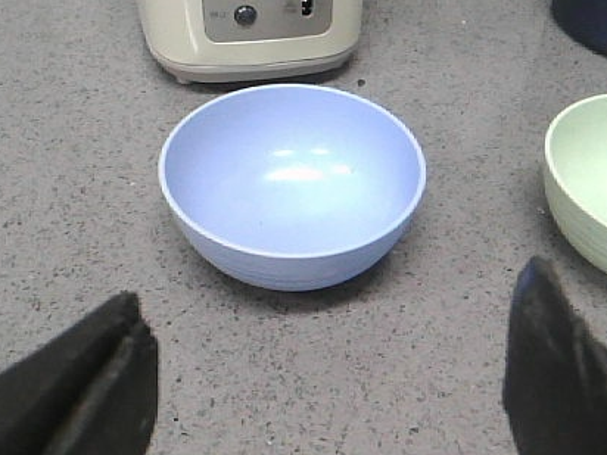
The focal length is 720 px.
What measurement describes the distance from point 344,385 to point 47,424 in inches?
10.59

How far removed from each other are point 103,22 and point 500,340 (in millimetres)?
383

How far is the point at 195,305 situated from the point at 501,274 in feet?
0.529

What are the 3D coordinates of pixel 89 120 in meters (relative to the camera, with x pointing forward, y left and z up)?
(0.472, 0.137, 0.069)

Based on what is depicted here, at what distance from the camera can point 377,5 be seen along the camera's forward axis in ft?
1.930

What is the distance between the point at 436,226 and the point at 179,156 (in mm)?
148

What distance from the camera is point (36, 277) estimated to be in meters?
0.380

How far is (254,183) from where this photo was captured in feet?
1.350

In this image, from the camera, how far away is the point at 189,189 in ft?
1.249

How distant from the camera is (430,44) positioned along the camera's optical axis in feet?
1.793

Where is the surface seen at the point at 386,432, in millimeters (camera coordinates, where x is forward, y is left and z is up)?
(321, -37, -89)

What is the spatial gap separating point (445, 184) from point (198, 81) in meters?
0.185

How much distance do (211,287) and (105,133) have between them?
147mm

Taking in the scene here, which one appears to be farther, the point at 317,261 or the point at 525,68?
the point at 525,68

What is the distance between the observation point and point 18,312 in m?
0.364

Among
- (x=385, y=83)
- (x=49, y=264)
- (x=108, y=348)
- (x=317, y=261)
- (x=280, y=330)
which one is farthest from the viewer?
(x=385, y=83)

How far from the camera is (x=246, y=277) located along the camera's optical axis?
0.341 metres

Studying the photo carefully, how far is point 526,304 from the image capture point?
0.114 m

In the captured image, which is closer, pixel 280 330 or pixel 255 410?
pixel 255 410

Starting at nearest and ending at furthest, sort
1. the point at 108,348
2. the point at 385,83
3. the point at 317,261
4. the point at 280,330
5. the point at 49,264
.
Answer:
the point at 108,348 → the point at 317,261 → the point at 280,330 → the point at 49,264 → the point at 385,83

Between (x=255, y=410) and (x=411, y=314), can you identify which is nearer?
(x=255, y=410)

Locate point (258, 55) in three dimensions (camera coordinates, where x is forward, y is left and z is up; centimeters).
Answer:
(47.1, 2.9, 11.2)

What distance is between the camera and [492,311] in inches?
14.49
